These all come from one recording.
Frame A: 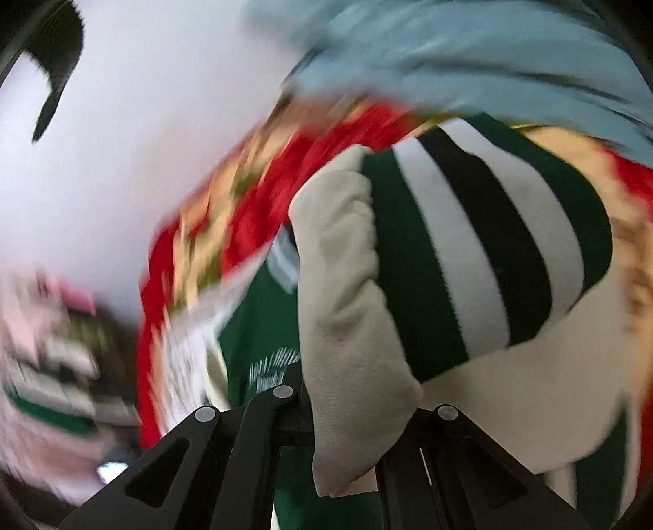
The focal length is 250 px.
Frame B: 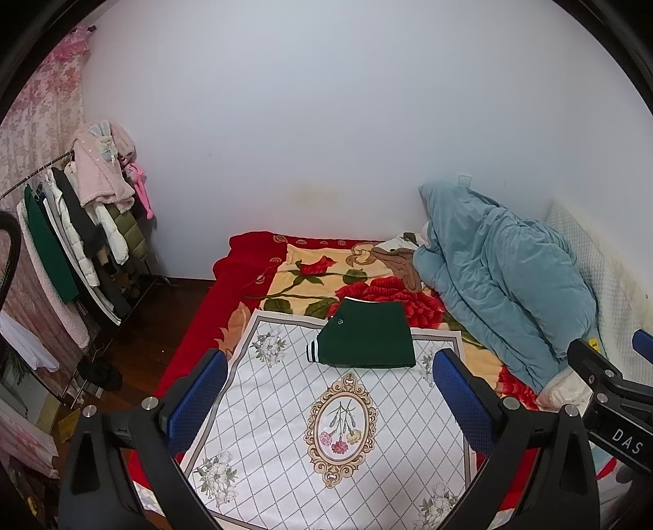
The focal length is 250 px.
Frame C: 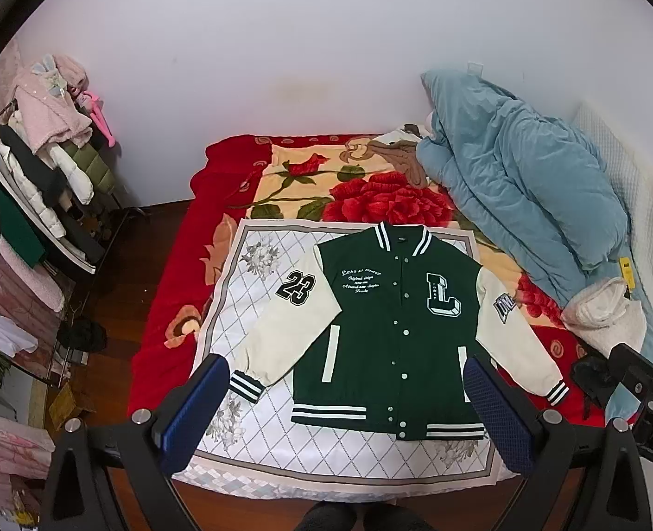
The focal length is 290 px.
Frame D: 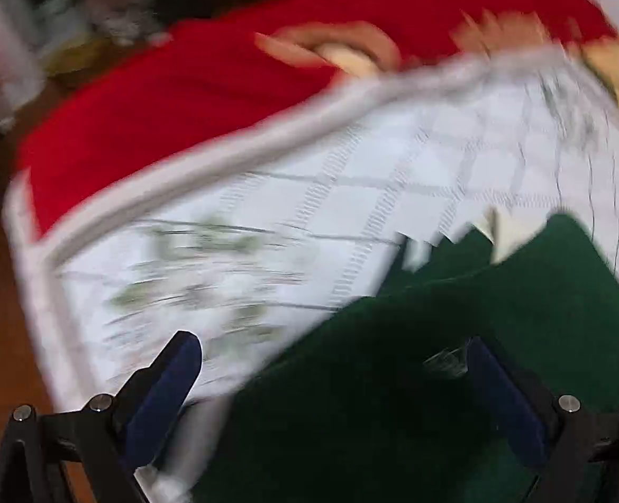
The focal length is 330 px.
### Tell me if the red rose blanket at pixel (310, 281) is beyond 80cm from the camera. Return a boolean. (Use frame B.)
true

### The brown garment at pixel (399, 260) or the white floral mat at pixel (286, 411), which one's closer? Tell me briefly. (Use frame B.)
the white floral mat

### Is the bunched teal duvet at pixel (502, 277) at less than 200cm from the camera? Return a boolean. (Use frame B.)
true

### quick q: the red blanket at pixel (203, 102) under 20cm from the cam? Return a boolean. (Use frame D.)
false

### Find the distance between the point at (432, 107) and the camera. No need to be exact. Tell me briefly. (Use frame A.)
About 34cm.

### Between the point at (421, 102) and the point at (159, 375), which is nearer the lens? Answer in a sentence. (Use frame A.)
The closer one is the point at (421, 102).

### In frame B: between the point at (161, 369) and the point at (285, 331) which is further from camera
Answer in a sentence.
The point at (161, 369) is further.

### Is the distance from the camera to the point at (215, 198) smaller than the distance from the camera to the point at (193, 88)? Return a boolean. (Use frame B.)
false

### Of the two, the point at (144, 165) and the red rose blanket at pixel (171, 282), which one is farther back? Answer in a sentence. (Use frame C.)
The point at (144, 165) is more distant.

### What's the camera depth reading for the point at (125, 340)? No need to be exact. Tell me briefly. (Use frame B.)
Roughly 134cm.

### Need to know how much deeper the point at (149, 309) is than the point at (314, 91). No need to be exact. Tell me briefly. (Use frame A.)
About 26cm.

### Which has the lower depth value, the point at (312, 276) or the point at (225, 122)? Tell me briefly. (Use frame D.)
Should be the point at (312, 276).

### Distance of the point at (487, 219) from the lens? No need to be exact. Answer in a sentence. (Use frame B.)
Its depth is about 102cm.

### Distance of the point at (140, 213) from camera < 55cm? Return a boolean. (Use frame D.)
true

